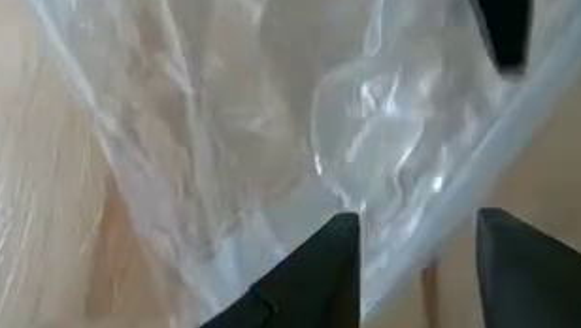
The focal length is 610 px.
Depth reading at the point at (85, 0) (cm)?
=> 24.2 cm
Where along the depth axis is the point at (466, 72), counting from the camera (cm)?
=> 17.2 cm
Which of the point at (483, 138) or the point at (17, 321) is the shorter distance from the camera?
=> The point at (483, 138)
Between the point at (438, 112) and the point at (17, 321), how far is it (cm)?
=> 13.7 cm
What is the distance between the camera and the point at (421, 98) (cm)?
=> 17.4 cm
